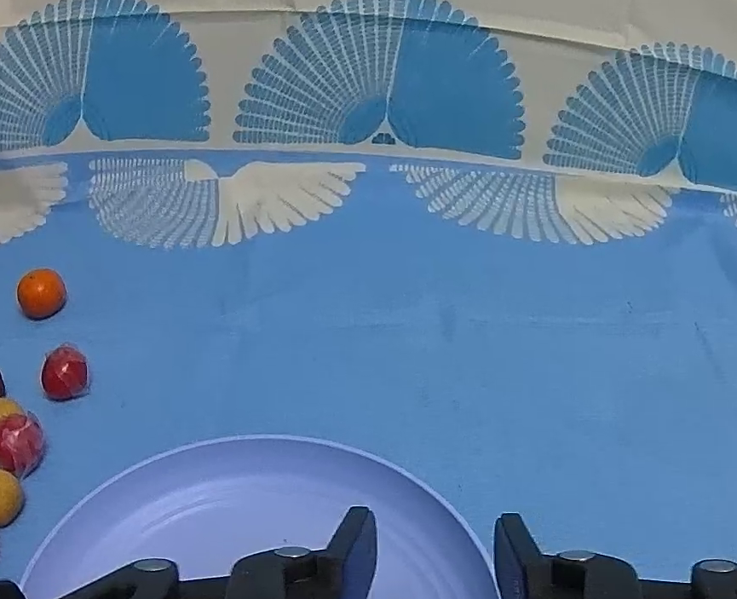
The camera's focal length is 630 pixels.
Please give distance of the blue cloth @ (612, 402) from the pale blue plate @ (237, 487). 8.4 in
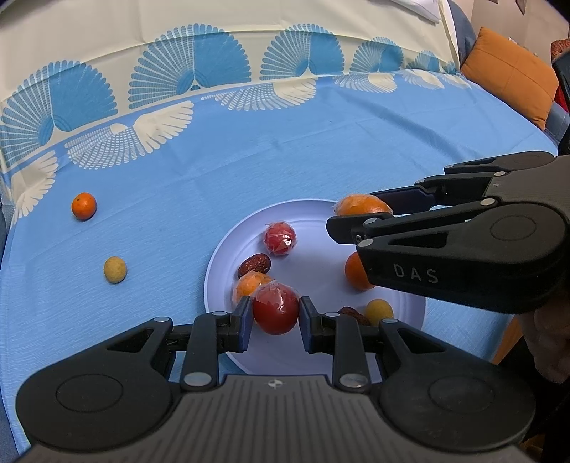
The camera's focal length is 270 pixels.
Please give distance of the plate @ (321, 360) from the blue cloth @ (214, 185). 9.8 in
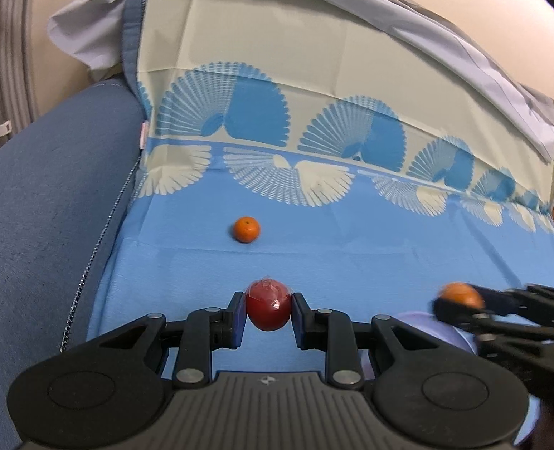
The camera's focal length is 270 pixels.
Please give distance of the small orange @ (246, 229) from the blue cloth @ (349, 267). 6.5 in
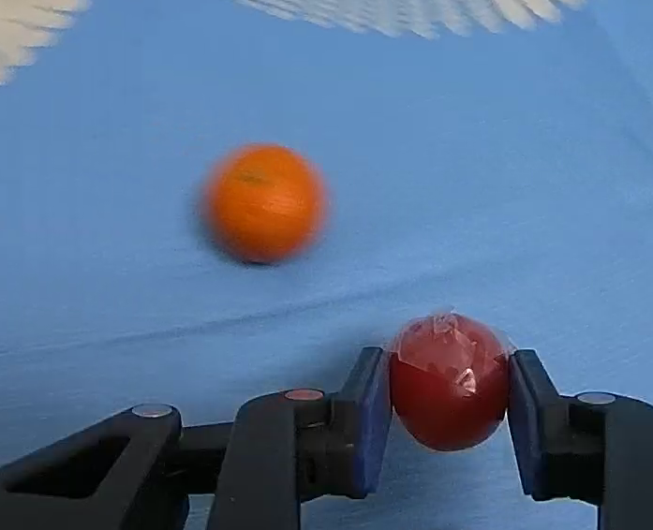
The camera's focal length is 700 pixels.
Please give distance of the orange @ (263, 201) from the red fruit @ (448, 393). 4.0 in
